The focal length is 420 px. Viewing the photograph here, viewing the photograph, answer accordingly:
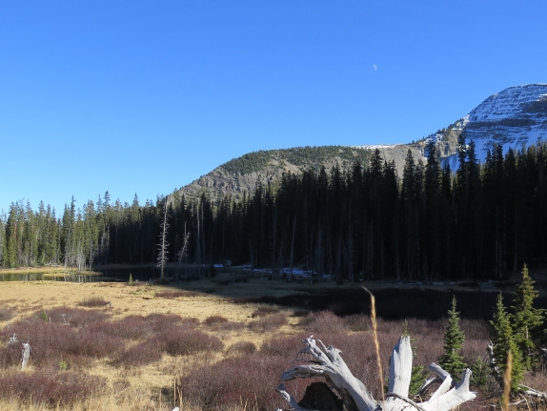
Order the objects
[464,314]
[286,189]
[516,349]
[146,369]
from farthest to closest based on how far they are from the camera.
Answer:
[286,189] → [464,314] → [146,369] → [516,349]

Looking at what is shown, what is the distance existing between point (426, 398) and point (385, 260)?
51.3 meters

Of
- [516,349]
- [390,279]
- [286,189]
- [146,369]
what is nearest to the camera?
[516,349]

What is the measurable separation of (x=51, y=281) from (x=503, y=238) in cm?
5480

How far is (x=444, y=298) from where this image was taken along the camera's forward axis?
27.9 meters

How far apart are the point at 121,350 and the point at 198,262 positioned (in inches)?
2033

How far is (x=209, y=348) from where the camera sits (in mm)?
14596

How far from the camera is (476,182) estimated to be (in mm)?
48434

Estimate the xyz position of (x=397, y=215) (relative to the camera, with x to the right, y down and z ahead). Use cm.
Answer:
(1515, 129, 5298)

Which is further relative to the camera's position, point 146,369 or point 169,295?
point 169,295

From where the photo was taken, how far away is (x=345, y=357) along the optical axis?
11.5m

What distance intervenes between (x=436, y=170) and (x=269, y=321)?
1601 inches

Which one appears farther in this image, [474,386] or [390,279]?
[390,279]

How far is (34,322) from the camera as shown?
19647mm

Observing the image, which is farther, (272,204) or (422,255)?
(272,204)

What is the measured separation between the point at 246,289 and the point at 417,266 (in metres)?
21.2

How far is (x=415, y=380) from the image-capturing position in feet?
23.3

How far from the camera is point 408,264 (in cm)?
5207

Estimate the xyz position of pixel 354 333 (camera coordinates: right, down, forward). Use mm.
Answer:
(3393, 5458, 17926)

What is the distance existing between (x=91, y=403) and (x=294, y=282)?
43.0 metres

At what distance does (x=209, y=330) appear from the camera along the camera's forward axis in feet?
63.5

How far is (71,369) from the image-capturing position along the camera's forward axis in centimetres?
1145

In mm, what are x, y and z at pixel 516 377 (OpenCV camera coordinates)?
(4535, 3229, 8114)
